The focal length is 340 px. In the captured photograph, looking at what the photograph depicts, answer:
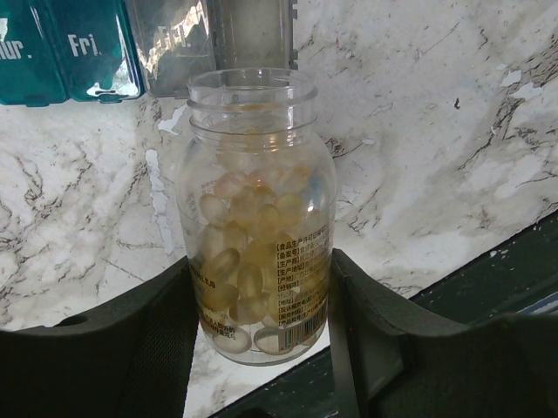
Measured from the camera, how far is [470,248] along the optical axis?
0.199 m

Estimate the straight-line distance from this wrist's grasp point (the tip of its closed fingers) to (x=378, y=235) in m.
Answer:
0.076

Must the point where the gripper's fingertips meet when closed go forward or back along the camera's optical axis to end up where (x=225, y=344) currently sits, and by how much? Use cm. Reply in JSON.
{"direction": "back", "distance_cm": 3.3}

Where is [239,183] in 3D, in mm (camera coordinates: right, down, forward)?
(-12, -8, 92)

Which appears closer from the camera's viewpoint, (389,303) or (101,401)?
(101,401)

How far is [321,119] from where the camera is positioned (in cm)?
15.7

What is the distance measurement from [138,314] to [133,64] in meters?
0.091

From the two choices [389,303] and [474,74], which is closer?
[389,303]

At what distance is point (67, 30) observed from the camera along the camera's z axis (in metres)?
0.116

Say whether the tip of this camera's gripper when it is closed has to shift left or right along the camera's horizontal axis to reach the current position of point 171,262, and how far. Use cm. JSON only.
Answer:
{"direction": "left", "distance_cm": 5.8}

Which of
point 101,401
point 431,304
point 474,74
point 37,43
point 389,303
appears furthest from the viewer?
point 431,304

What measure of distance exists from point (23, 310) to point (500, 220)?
295 millimetres

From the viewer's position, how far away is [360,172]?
17.2 centimetres

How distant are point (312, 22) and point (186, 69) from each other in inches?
2.16

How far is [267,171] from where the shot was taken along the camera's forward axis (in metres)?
0.093

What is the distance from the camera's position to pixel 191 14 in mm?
114

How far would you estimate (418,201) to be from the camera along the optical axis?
7.15 inches

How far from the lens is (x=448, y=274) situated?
0.210 meters

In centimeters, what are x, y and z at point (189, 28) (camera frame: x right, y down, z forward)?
(-3.2, -6.4, 11.7)

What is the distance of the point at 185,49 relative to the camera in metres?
0.120

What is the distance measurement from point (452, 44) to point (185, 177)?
0.407 feet

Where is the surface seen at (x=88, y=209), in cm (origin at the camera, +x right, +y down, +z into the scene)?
(-10.3, -0.2, 18.0)

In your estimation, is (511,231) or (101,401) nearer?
(101,401)

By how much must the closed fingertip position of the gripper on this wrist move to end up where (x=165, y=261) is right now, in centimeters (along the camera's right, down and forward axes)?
(-6.1, 1.0, 5.0)

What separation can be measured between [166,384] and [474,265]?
0.188 meters

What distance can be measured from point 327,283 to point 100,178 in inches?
4.91

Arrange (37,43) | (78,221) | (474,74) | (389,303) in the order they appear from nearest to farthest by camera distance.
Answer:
(389,303) < (37,43) < (474,74) < (78,221)
